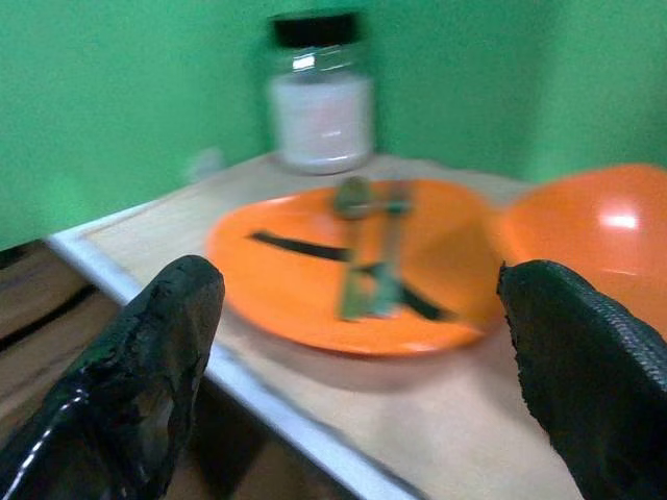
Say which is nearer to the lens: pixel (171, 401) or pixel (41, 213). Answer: pixel (171, 401)
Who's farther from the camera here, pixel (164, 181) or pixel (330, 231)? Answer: pixel (164, 181)
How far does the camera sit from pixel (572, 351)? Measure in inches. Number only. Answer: 2.8
